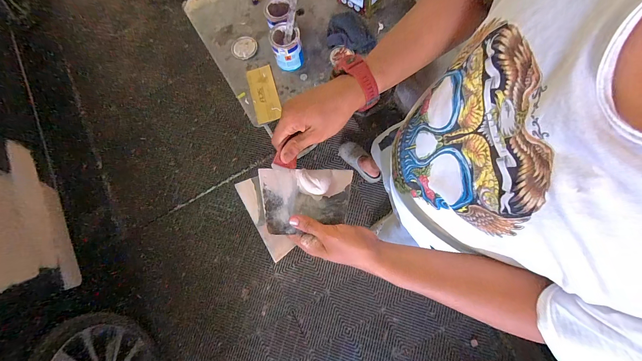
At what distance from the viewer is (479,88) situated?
27.0 centimetres

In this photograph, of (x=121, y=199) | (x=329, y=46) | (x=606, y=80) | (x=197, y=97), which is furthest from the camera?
(x=197, y=97)

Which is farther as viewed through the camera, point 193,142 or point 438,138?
point 193,142

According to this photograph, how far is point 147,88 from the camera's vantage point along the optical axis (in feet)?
5.741

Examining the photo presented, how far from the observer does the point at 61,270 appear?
1162mm

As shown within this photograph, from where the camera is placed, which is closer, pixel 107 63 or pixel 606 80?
pixel 606 80

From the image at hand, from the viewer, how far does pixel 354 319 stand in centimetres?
135.7

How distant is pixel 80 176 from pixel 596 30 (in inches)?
79.20

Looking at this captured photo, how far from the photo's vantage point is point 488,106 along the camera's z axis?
263mm

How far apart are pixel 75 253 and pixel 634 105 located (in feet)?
5.856

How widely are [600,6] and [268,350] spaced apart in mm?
1606

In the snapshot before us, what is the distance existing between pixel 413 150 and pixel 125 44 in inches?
78.74

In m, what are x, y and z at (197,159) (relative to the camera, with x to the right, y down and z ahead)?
(-0.755, -0.130, 1.655)

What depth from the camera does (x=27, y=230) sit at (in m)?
1.172

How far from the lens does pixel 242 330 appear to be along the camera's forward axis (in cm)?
140.4

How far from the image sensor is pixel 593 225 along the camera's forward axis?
18.8cm

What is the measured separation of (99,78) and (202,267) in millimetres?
1323

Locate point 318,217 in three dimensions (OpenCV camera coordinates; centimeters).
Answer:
(-0.5, 5.5, 40.7)

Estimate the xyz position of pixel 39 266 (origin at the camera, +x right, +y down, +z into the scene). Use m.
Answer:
(-1.155, 0.353, 1.106)

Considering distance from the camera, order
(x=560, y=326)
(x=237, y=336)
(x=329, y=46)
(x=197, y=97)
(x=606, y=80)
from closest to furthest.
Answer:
1. (x=606, y=80)
2. (x=560, y=326)
3. (x=329, y=46)
4. (x=237, y=336)
5. (x=197, y=97)

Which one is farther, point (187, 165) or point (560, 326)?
point (187, 165)

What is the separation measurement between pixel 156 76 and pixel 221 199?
923mm

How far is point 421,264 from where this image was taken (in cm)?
37.3
